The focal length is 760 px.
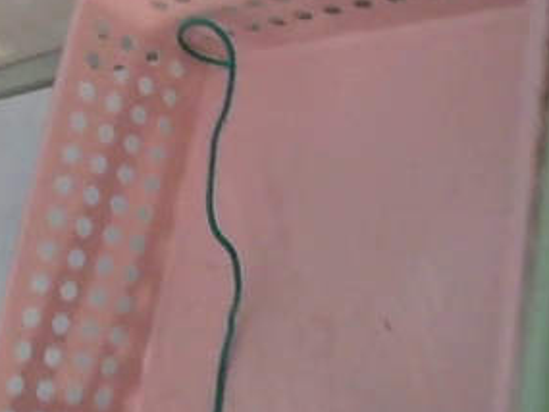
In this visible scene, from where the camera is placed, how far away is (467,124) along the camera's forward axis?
290mm

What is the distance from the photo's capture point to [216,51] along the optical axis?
14.63 inches

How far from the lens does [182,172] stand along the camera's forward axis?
0.373 metres

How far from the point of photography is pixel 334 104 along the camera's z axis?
33.1cm

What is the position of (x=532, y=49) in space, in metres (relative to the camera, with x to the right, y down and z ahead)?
(0.062, -0.038, 0.196)

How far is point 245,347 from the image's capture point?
1.065ft

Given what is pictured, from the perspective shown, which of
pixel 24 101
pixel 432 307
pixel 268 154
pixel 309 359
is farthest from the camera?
pixel 24 101

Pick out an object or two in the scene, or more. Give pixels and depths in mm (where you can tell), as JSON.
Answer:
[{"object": "pink basket", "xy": [64, 278], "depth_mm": 326}, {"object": "dark green cable", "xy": [230, 258]}]

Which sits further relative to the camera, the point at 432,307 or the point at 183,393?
the point at 183,393

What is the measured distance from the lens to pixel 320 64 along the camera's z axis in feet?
1.120

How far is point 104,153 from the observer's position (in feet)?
1.119

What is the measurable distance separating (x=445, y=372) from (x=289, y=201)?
0.101m

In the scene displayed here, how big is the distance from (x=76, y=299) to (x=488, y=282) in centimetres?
17.2

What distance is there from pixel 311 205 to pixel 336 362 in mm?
67

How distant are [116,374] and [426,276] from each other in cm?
15.2

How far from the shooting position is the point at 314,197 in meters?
0.324

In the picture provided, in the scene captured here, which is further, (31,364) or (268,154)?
(268,154)

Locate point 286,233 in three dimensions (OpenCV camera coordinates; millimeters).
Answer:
(4, 12, 327)
